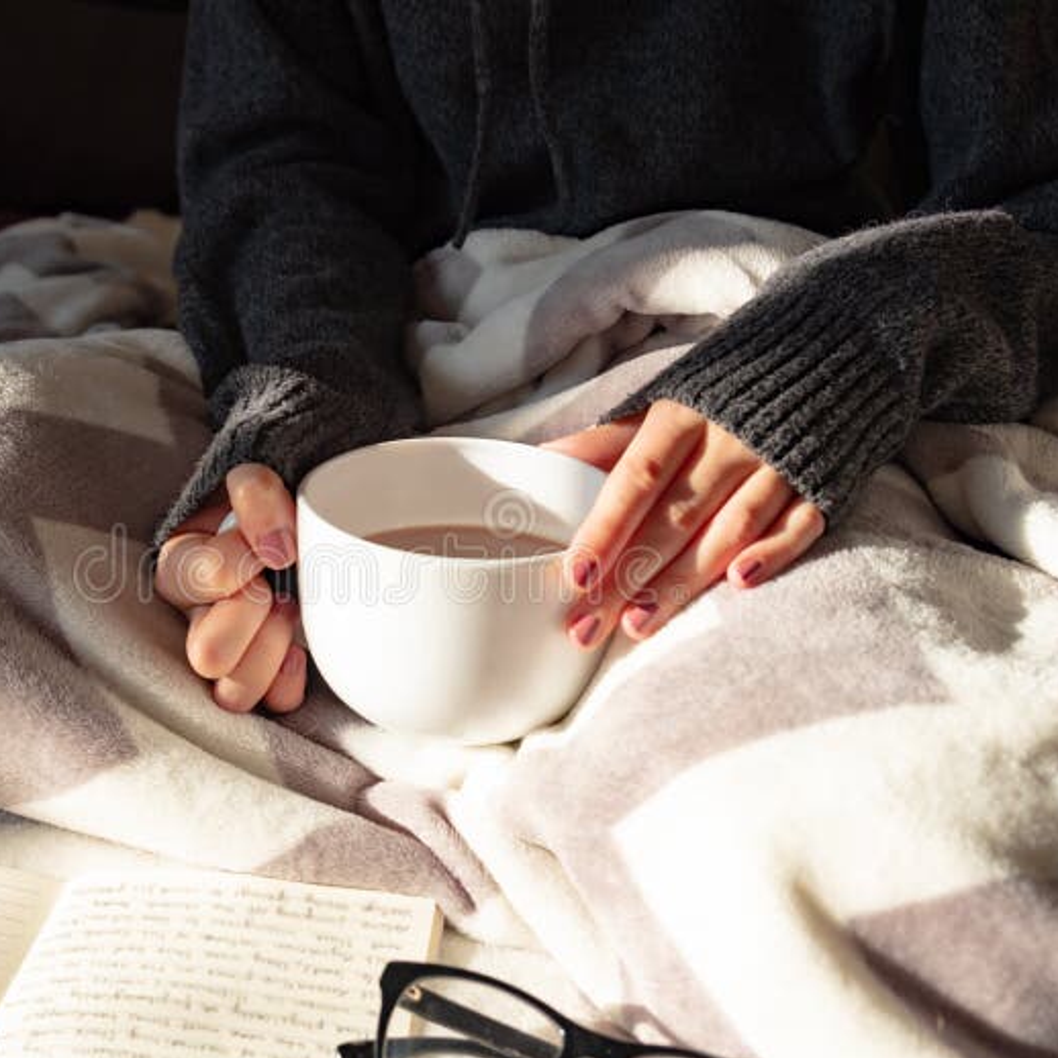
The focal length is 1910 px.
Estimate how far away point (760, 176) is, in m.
0.862
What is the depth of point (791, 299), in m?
0.704
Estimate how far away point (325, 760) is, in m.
0.698
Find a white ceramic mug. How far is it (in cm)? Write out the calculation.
Pixel: (431, 601)
Opposite edges: (387, 446), (501, 740)
Apparent size = √((501 - 387)² + (740 - 446)²) = 315 px
Physical size ≈ 10.5 cm
Distance from the camera = focal length × physical size / apparent size = 1910 × 10.5 / 315 = 63.7 cm
